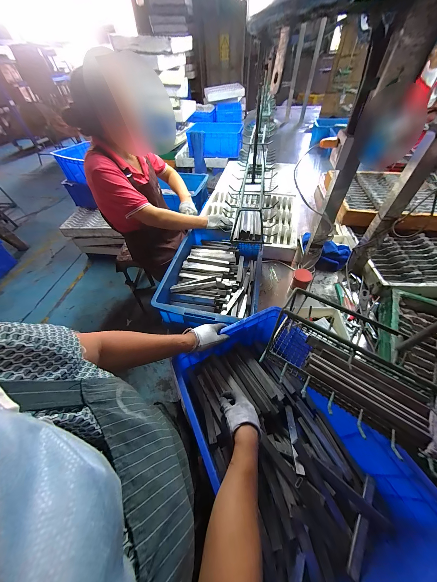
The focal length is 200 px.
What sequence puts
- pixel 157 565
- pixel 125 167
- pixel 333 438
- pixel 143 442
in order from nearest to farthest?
pixel 157 565
pixel 143 442
pixel 333 438
pixel 125 167

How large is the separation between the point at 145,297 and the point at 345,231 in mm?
1304

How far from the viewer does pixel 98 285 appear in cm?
175.2

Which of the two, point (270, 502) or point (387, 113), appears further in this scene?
point (387, 113)

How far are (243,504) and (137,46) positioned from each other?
268.9cm

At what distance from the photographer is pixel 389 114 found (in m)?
1.45

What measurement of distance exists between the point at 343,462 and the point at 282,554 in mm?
231

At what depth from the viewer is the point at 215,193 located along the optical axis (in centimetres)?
134.4

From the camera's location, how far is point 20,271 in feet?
5.92

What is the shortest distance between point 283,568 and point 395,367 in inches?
17.52

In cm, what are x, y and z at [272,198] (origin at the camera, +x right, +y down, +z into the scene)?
(34.8, -60.3, 129.3)

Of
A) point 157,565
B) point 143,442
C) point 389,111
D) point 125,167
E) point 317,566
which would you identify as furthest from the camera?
point 389,111

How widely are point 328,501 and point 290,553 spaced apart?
115 millimetres

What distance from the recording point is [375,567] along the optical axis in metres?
0.39

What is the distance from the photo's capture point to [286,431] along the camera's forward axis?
55.0 cm

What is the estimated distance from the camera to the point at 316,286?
92.8 centimetres

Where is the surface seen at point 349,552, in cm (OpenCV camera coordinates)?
(25.1, 49.8, 40.9)

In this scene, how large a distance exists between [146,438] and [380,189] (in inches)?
61.92

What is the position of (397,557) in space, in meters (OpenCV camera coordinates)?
(0.318, 0.473, 0.381)

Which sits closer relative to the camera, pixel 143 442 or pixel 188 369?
pixel 143 442

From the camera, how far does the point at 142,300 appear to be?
1458 millimetres

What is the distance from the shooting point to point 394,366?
270mm

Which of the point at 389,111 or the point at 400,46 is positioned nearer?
the point at 400,46
